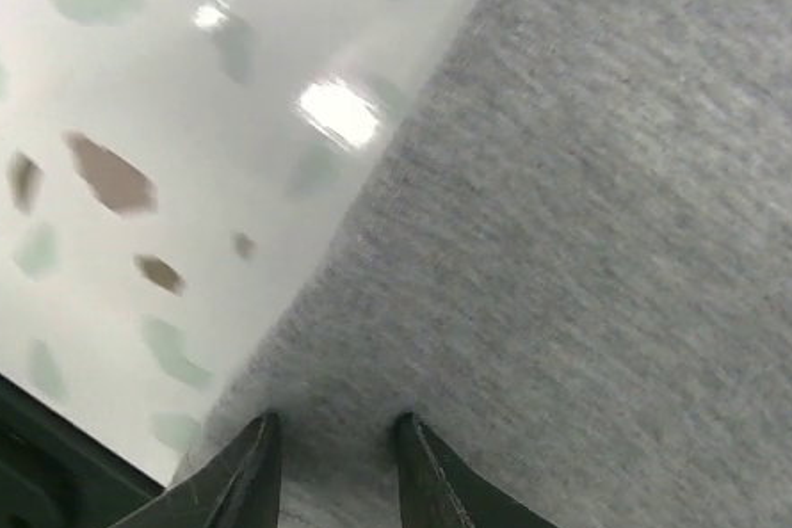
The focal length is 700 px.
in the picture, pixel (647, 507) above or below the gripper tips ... below
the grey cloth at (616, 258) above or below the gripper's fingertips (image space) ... above
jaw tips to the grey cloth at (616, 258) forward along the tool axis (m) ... 0.011
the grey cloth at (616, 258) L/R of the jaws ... right
